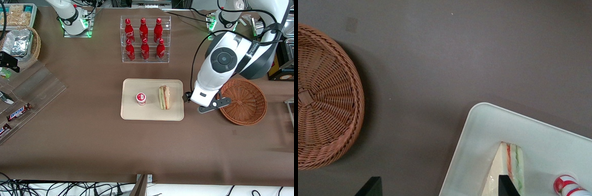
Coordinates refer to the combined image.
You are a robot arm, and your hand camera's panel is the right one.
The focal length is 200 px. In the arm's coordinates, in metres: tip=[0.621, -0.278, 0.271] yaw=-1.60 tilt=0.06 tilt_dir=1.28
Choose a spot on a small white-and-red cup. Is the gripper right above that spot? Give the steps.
Small white-and-red cup: at (577, 195)
Where the gripper would land: (455, 111)
Offset right in the image ~ 0.223 m
Offset up in the image ~ -0.137 m
Image right, in the arm's axes = (cos(yaw), sin(yaw)) = (cos(-1.60), sin(-1.60)) = (-0.029, -1.000)
Image up, in the arm's axes = (-sin(yaw), cos(yaw)) = (1.000, -0.029)
Move = offset right * image right + offset up * image up = 0.223 * (-0.029, -1.000) + (-0.137) * (1.000, -0.029) = (-0.143, -0.219) m
Target = tip + move = (0.621, -0.278) + (-0.143, -0.219) = (0.478, -0.497) m
Length of the move = sqrt((-0.143)**2 + (-0.219)**2) = 0.262 m
Lined up (within 0.02 m)? 0.262 >= 0.02, so no
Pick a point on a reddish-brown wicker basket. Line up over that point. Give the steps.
Reddish-brown wicker basket: at (319, 98)
Where the gripper would land: (455, 111)
Offset right in the image ~ -0.291 m
Offset up in the image ~ 0.033 m
Image right, in the arm's axes = (cos(yaw), sin(yaw)) = (cos(-1.60), sin(-1.60)) = (-0.029, -1.000)
Image up, in the arm's axes = (-sin(yaw), cos(yaw)) = (1.000, -0.029)
Move = offset right * image right + offset up * image up = -0.291 * (-0.029, -1.000) + 0.033 * (1.000, -0.029) = (0.041, 0.290) m
Target = tip + move = (0.621, -0.278) + (0.041, 0.290) = (0.662, 0.012) m
Length of the move = sqrt(0.041**2 + 0.290**2) = 0.293 m
Already lined up (within 0.02 m)? 0.293 >= 0.02, so no
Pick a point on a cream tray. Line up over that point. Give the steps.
Cream tray: at (544, 141)
Where the gripper would land: (455, 111)
Offset right in the image ~ 0.191 m
Offset up in the image ~ -0.063 m
Image right, in the arm's axes = (cos(yaw), sin(yaw)) = (cos(-1.60), sin(-1.60)) = (-0.029, -1.000)
Image up, in the arm's axes = (-sin(yaw), cos(yaw)) = (1.000, -0.029)
Move = offset right * image right + offset up * image up = 0.191 * (-0.029, -1.000) + (-0.063) * (1.000, -0.029) = (-0.069, -0.189) m
Target = tip + move = (0.621, -0.278) + (-0.069, -0.189) = (0.552, -0.467) m
Length of the move = sqrt((-0.069)**2 + (-0.189)**2) = 0.201 m
Already lined up (within 0.02 m)? 0.201 >= 0.02, so no
